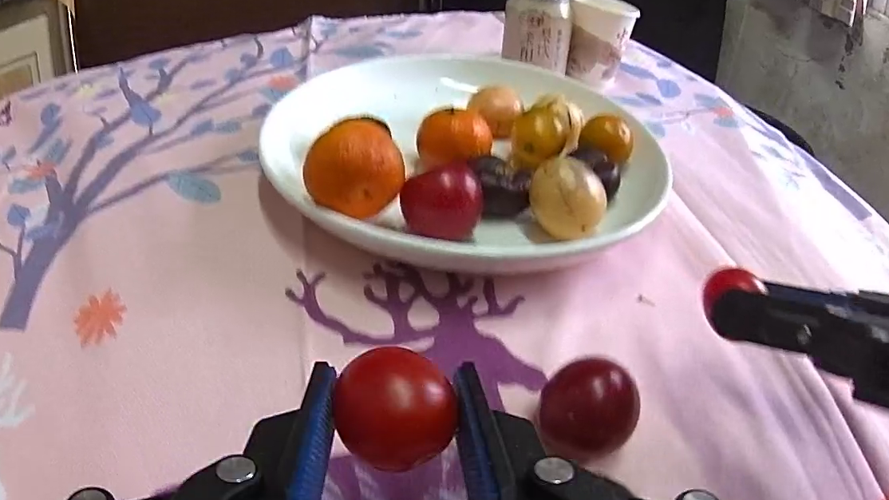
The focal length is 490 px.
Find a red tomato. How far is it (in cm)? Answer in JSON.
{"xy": [394, 408], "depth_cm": 10.4}
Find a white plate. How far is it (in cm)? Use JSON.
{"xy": [321, 107], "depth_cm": 33.7}
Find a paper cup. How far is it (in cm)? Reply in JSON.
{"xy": [600, 35], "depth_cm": 39.9}
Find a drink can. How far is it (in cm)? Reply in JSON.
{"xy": [536, 27], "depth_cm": 39.2}
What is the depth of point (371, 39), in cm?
50.8
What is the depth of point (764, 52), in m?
1.143
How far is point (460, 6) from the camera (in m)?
1.042
